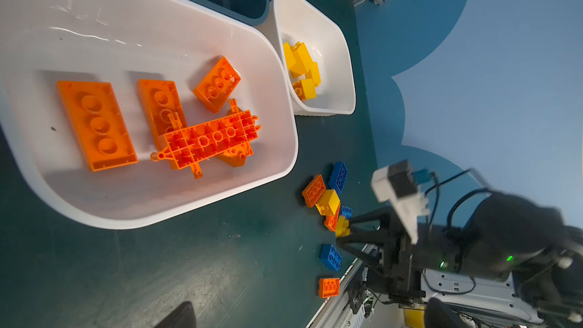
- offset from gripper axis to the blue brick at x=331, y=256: 4.7 cm right and 24.1 cm down
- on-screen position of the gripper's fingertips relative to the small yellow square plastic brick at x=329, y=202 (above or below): below
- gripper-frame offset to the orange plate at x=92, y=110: 16.8 cm left, 5.2 cm up and 12.4 cm forward
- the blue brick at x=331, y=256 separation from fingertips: 36.6 cm
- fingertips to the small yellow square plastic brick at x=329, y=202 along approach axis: 31.3 cm
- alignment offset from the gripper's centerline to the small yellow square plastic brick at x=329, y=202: 4.4 cm right and 15.0 cm down
